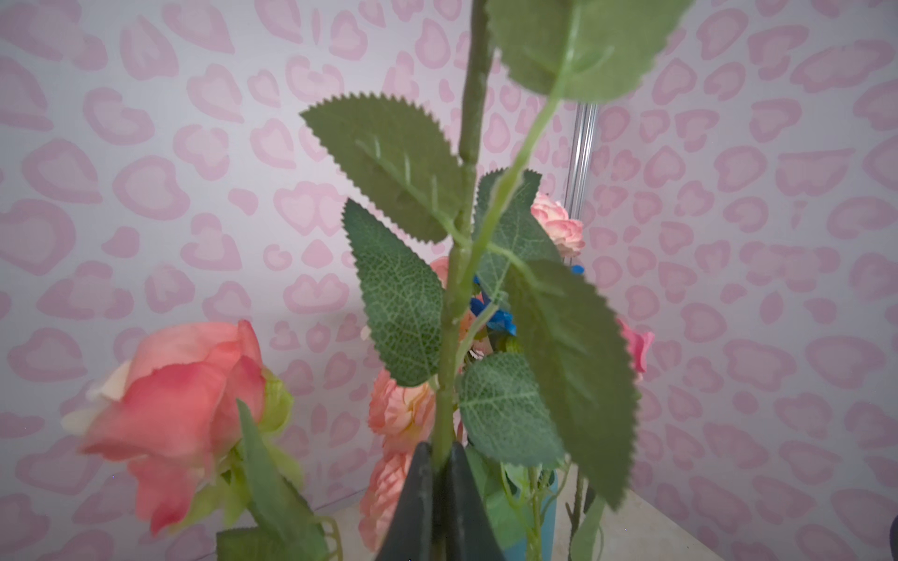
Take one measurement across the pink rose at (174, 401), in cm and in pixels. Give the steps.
Real size ≈ 5.0 cm
Edges: (132, 359), (226, 453)
Size in the image = √((226 − 132)² + (453 − 359)²) = 133 px
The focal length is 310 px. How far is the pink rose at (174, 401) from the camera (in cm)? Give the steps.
Distance from the camera = focal length × real size / size in the image = 310 × 5.0 / 133 = 11.7 cm
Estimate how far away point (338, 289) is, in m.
0.537
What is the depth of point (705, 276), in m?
0.590
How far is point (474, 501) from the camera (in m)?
0.069
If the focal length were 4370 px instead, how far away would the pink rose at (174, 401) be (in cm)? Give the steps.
Distance from the camera = focal length × real size / size in the image = 4370 × 5.0 / 133 = 164.3 cm
